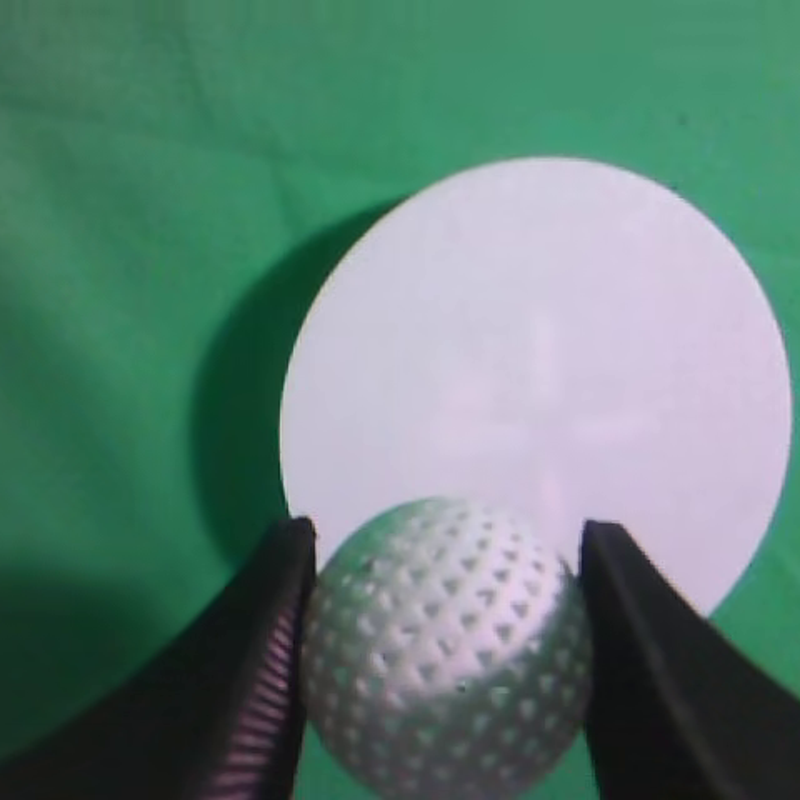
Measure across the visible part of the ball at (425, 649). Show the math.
Physical span ~ 3.4 cm
Edge pixels: (305, 649), (589, 649)
Span in pixels = 589 - 305 = 284 px
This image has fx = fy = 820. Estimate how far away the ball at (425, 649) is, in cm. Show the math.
Depth = focal length * physical span / span in pixels = 820 * 3.4 / 284 = 9.8 cm
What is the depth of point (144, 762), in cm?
6.3
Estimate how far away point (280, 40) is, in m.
0.19
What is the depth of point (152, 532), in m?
0.19
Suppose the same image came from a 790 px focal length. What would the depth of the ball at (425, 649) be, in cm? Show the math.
Depth = focal length * physical span / span in pixels = 790 * 3.4 / 284 = 9.5 cm
